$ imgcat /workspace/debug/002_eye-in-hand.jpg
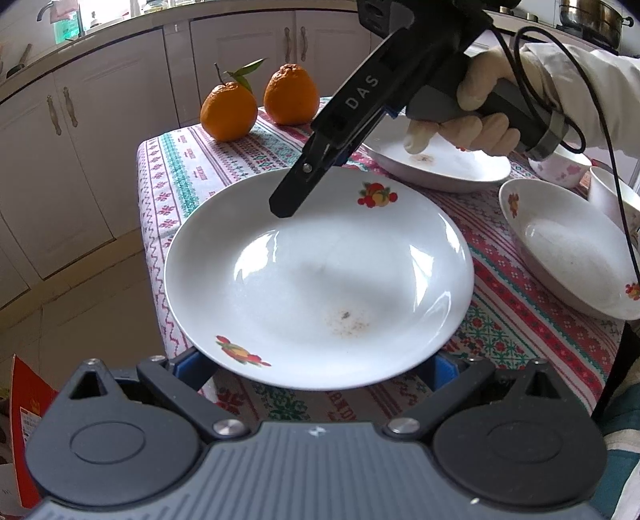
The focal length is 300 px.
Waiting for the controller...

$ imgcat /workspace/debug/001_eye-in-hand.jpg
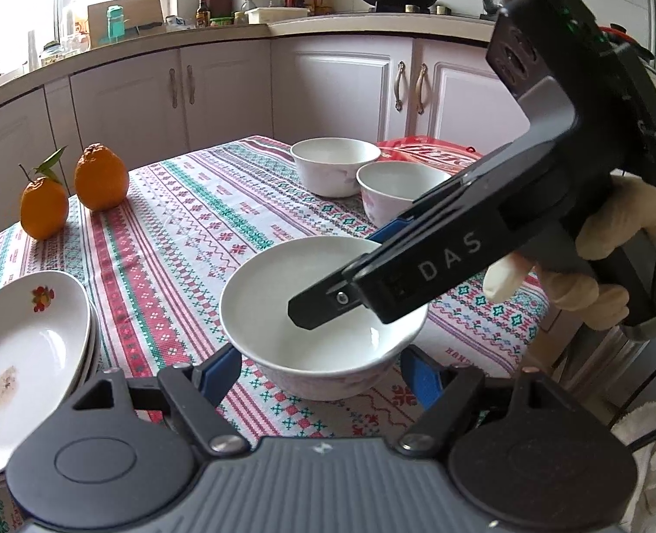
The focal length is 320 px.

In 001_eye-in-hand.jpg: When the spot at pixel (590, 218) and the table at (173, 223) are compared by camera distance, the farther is the table at (173, 223).
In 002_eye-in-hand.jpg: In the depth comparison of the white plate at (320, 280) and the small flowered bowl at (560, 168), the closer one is the white plate.
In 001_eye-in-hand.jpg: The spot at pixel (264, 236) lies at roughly 0.322 metres from the camera.
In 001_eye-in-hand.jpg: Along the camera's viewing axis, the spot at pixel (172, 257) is 0.288 metres out.
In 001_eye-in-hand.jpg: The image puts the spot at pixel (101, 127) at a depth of 0.769 metres.
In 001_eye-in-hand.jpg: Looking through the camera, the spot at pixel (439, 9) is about 0.644 metres away.
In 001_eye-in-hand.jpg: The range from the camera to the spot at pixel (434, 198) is 0.188 metres.
